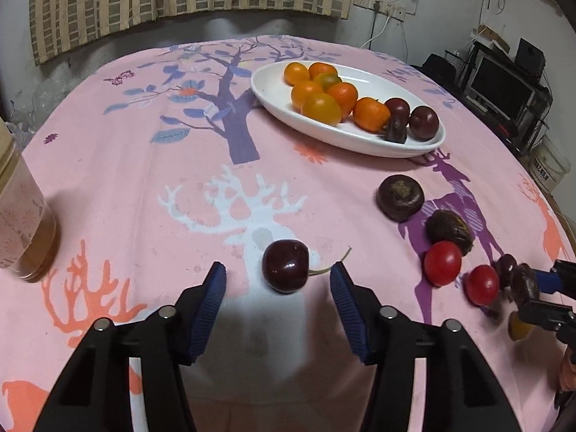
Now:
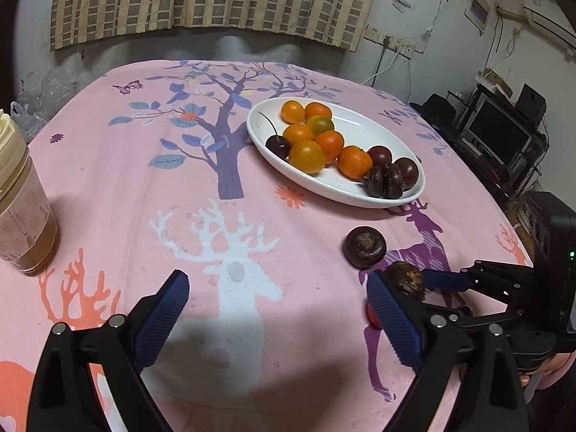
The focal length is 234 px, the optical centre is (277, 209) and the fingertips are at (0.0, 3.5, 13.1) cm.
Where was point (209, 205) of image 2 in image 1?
[221, 171]
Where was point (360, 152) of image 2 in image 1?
[375, 102]
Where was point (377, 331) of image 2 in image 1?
[428, 288]
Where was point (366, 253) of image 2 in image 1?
[404, 202]
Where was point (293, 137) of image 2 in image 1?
[303, 93]
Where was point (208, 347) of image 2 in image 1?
[241, 332]
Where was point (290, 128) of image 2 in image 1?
[297, 87]
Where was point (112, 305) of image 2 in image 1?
[121, 297]
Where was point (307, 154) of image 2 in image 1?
[322, 106]
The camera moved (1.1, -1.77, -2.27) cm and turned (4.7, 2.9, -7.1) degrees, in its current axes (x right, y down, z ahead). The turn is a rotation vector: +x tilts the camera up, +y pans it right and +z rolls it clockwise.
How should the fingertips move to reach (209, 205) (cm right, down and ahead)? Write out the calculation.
Same point in image 1: (221, 171)
Lens distortion: small
Corrected for the turn = (221, 171) rotated by (-4.7, -2.9, 7.1) degrees = (213, 183)
Shift in y = 183 - 205 = -22 px
Pixels from centre = 183 - 209 = -26 px
Depth = (focal length * move down - pixels from centre * move ahead) / shift = (234 * (-1.77) - (-26) * (-2.27)) / (-22) = (-414.18 - 59.02) / (-22) = -473.2 / (-22) = 21.5 cm
Right of the camera ≈ -6.5 cm
Down from the camera ≈ -0.5 cm
Offset = (right, down, depth) - fingertips = (-6.5, -0.5, 21.5) - (0.0, 3.5, 13.1) = (-6.5, -4.0, 8.4) cm
Between the fingers? no
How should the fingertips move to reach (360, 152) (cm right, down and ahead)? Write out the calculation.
Same point in image 1: (375, 102)
Lens distortion: too large to triangulate
Estimated depth ≈ 25.4 cm
Right of the camera ≈ 9.7 cm
Down from the camera ≈ -6.8 cm
Offset = (right, down, depth) - fingertips = (9.7, -6.8, 25.4) - (0.0, 3.5, 13.1) = (9.7, -10.3, 12.3) cm
Between the fingers? no
